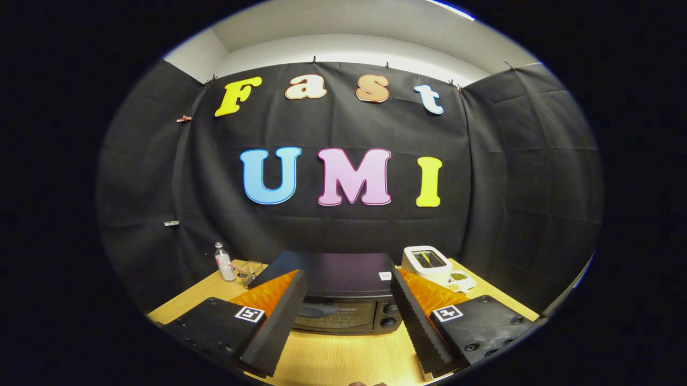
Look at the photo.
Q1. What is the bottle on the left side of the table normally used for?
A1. A bottle is normally used for holding liquid.

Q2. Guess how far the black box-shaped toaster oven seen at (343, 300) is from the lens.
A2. Approximately 26.9cm.

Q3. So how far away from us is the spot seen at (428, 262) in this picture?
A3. Approximately 45.3cm.

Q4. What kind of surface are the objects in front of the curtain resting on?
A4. They are resting on a light wooden table.

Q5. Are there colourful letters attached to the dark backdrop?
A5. Yes, colourful letters are attached to the dark backdrop.

